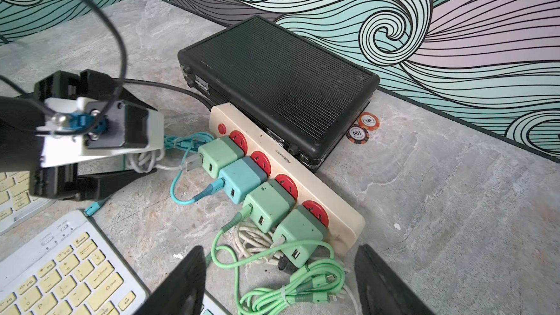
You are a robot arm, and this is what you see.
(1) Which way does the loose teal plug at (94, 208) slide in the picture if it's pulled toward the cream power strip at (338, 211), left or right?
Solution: Right
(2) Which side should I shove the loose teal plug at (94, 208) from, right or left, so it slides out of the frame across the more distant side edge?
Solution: Left
